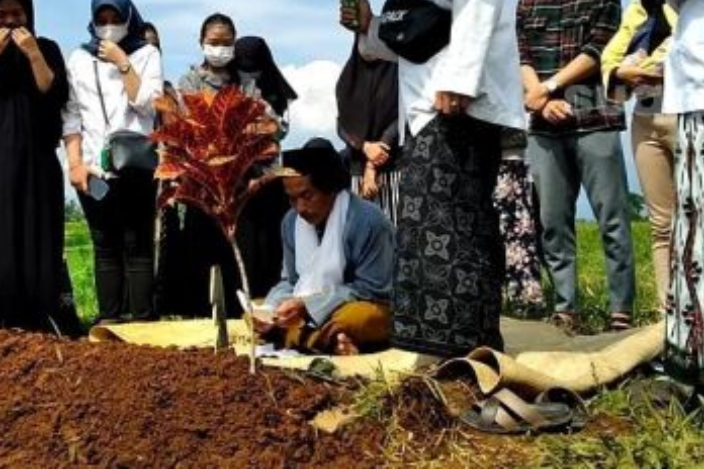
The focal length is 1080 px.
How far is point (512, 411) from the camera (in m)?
3.445
